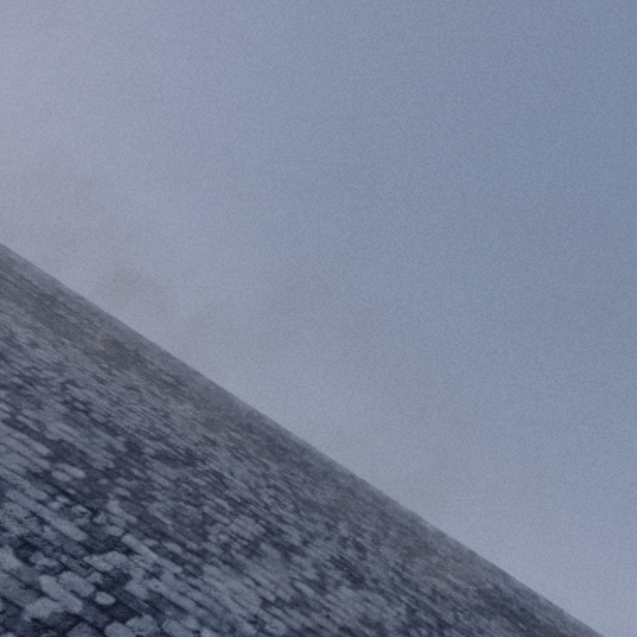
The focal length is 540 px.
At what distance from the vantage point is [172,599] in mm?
4991

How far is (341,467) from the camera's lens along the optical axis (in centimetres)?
951

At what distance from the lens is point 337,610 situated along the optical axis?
5.96 m

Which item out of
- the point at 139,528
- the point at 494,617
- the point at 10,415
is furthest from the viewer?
the point at 494,617

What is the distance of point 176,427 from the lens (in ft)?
26.8

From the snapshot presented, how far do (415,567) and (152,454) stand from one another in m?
4.09

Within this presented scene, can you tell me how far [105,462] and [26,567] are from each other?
6.21 ft

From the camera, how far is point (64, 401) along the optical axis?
23.9 ft

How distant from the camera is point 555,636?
315 inches

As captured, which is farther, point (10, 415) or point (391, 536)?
point (391, 536)

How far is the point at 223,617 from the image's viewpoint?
5060 mm

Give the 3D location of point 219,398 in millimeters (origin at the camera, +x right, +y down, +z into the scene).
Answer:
(-1598, 1424, 9705)

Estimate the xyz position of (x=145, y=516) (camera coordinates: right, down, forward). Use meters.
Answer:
(-1.72, 2.08, 5.90)

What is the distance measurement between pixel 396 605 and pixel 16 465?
14.9 feet

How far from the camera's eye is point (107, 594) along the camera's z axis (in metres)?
4.71

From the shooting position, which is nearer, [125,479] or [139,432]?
[125,479]

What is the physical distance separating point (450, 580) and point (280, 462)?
3.24 m

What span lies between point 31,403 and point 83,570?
2655 millimetres

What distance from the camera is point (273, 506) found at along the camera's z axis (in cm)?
743

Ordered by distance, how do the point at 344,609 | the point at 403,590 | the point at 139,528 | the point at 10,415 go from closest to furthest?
1. the point at 139,528
2. the point at 344,609
3. the point at 10,415
4. the point at 403,590

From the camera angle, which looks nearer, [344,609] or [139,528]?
[139,528]

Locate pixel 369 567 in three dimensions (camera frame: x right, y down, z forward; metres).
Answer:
(0.75, 3.39, 7.19)

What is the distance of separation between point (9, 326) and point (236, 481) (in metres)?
3.95
